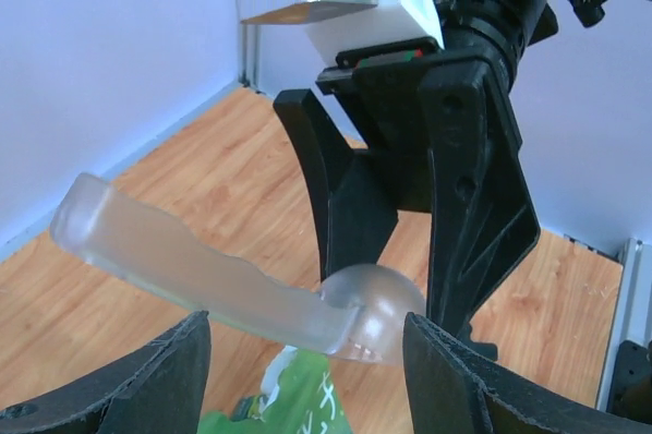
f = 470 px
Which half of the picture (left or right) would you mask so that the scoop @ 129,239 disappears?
Left
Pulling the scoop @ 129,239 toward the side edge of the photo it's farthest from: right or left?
Right
